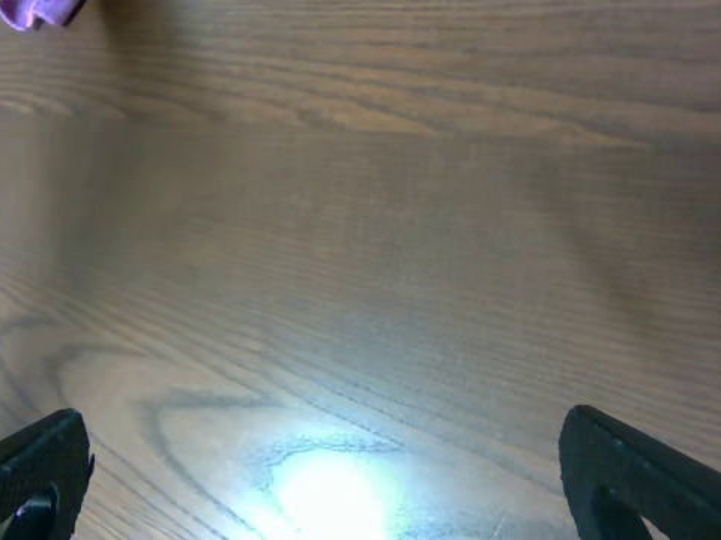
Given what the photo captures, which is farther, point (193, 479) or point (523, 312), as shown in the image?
point (193, 479)

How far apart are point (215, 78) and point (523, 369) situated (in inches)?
11.79

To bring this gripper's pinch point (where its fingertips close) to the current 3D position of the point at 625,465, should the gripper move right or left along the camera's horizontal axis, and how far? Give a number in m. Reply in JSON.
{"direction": "right", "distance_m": 0.050}

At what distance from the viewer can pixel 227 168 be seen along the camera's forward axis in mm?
345

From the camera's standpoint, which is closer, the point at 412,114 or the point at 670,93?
the point at 670,93

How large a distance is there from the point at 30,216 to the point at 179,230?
7.05 inches

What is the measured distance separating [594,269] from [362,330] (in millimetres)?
124

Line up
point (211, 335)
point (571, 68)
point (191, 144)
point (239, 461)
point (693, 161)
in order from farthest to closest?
point (191, 144) → point (211, 335) → point (239, 461) → point (571, 68) → point (693, 161)

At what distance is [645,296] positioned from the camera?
241mm

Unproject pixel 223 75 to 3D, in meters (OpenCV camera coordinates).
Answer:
(-0.106, -0.149, 0.364)

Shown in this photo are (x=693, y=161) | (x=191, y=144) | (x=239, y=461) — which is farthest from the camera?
(x=191, y=144)

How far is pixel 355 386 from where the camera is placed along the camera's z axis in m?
0.281

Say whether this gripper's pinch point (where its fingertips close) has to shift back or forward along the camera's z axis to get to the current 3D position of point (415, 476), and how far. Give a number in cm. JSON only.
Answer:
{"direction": "forward", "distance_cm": 16.6}

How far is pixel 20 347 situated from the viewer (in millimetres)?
387

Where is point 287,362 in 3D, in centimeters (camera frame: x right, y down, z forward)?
(-4.5, 5.7, 29.9)

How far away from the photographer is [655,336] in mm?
236

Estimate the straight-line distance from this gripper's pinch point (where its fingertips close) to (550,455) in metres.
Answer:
0.185

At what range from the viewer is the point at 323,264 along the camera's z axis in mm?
303

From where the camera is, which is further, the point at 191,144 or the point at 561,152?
the point at 191,144

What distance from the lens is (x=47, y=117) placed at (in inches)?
17.10

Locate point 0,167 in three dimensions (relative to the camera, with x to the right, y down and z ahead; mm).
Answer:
(-354, -102, 446)

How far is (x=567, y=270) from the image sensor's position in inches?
10.04

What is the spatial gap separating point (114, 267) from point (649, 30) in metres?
0.377

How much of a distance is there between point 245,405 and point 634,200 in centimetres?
24.5

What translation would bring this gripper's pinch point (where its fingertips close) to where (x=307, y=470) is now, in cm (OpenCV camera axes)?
(-2.2, 8.2, 18.6)

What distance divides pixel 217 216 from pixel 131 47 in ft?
0.655

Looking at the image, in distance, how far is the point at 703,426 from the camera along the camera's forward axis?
0.224 metres
